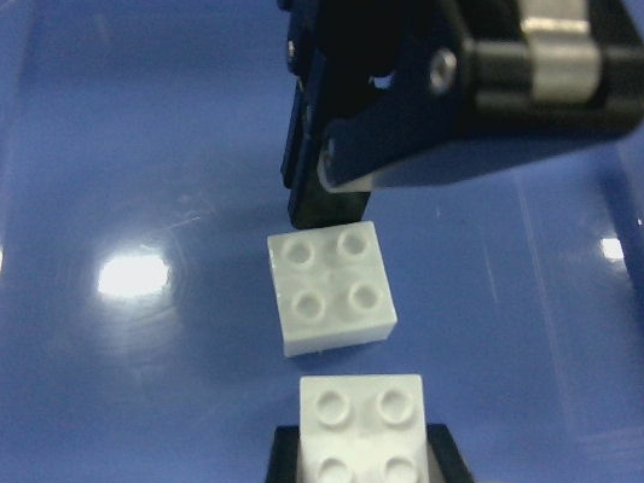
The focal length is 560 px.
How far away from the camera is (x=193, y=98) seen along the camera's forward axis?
0.205 meters

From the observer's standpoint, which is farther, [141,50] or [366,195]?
[141,50]

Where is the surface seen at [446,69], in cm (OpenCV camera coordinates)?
(1.4, -2.0, 6.5)

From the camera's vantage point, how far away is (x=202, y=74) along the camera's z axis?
210mm

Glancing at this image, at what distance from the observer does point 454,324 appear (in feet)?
0.575

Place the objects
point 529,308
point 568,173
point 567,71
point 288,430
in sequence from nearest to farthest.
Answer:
point 567,71
point 288,430
point 529,308
point 568,173

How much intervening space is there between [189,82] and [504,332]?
0.141 m

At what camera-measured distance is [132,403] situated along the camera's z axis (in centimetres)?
16.1

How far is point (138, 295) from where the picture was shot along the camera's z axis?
0.573ft

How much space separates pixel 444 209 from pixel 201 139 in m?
0.088

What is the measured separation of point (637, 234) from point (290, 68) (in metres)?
0.133

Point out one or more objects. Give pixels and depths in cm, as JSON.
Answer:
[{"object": "held white block", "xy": [364, 454], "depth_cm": 13.7}, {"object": "loose white block", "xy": [330, 286], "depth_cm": 15.5}]

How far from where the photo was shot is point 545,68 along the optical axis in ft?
0.212

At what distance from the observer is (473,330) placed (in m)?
0.175

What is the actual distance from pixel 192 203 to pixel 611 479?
153 mm

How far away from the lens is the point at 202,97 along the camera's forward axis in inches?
8.10

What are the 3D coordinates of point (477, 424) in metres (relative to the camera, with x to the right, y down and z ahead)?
(0.046, 0.054, 0.163)

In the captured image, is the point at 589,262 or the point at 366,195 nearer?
the point at 366,195
